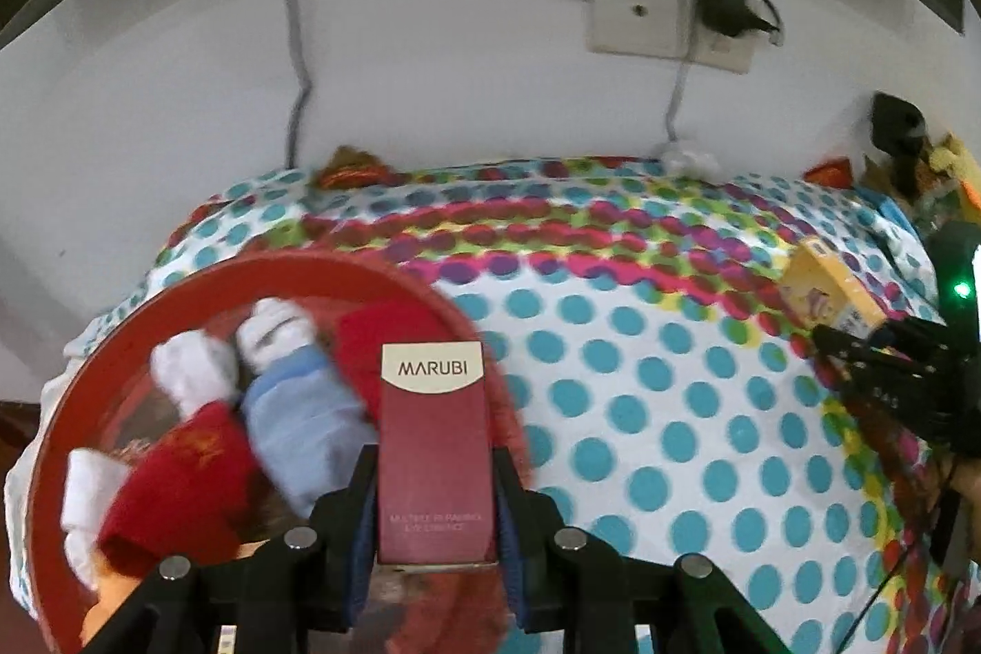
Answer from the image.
Would you mind estimating how wide the dark red box is?
Answer:
1.1 inches
Quick check: how far is the wall socket at (x=646, y=21) from the red tray at (x=442, y=635)?
Answer:
17.5 inches
Between the dark red box and the wall socket, which is nearer the lens?
Answer:
The dark red box
